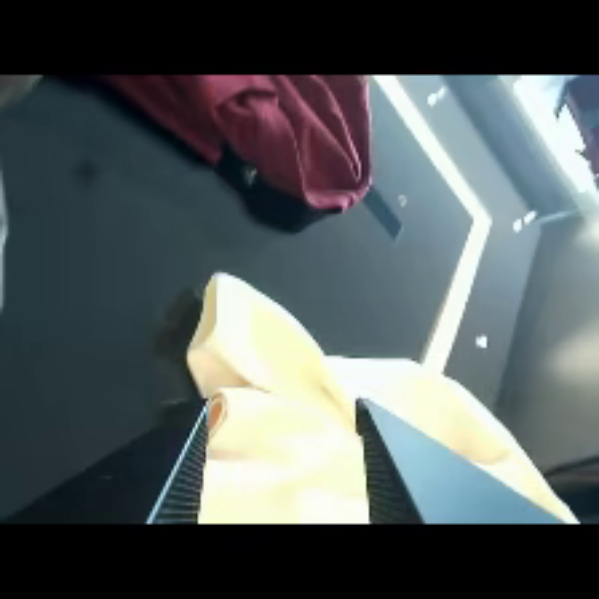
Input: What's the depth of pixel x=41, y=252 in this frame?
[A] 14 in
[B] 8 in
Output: [A] 14 in
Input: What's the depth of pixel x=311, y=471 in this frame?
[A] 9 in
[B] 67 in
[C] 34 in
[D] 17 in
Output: [D] 17 in
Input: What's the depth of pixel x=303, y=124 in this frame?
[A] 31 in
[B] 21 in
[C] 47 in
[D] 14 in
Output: [B] 21 in
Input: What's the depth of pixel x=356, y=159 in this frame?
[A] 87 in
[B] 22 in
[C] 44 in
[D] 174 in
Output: [B] 22 in
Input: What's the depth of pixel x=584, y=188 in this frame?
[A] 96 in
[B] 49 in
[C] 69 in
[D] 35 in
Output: [D] 35 in
